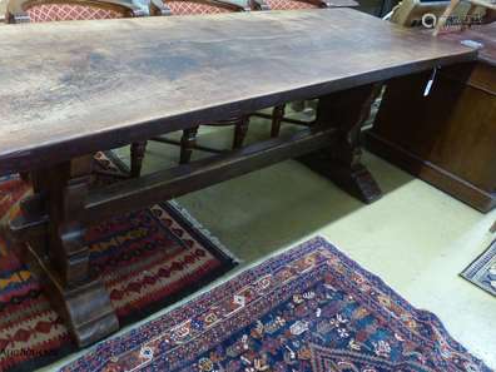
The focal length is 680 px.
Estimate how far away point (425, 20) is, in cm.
366.6
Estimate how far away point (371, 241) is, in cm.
330.6
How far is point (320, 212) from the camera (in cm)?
350.8
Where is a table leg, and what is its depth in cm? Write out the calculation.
Pixel: (65, 251)
Edge pixels: (50, 168), (88, 343)
Size in the image = sqrt((88 - 50)^2 + (343 - 168)^2) = 179 px
Actual size ≈ 68.0 cm
Distance = focal length * actual size / size in the image = 680 * 68.0 / 179 = 258.3 cm
